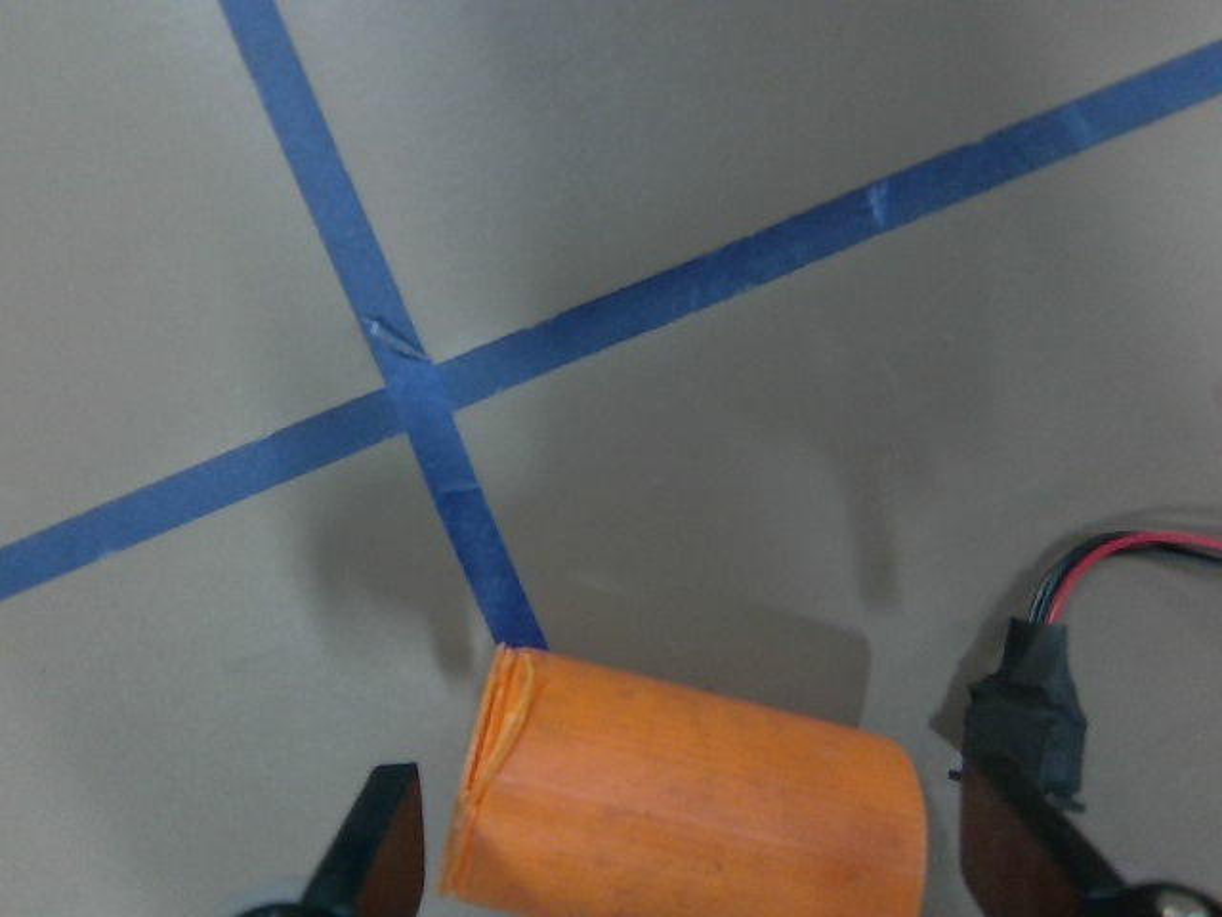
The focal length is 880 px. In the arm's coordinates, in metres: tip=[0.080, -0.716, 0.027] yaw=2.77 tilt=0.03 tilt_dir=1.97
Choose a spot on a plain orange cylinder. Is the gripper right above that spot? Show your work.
Plain orange cylinder: at (621, 793)
Where the gripper would land: (684, 778)
Gap right in the image ≈ -0.012 m
Gap up in the image ≈ 0.003 m
Image right, in the arm's axes = (cos(yaw), sin(yaw)) = (cos(2.77), sin(2.77)) = (-0.932, 0.363)
Image up, in the arm's axes = (-sin(yaw), cos(yaw)) = (-0.363, -0.932)
Move = gap right * image right + gap up * image up = -0.012 * (-0.932, 0.363) + 0.003 * (-0.363, -0.932) = (0.010, -0.007) m
Goal = tip + move = (0.080, -0.716) + (0.010, -0.007) = (0.090, -0.723) m
Length of the move = sqrt(0.010^2 + (-0.007)^2) = 0.012 m
Lined up (within 0.02 m)? 0.012 < 0.02, so yes
